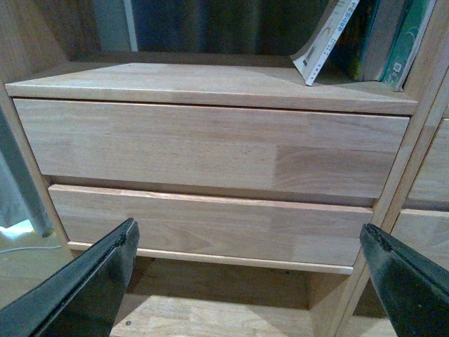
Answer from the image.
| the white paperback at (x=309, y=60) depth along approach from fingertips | 37cm |
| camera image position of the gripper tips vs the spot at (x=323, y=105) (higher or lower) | lower |
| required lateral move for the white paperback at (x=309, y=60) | right |
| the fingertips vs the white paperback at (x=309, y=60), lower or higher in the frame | lower |
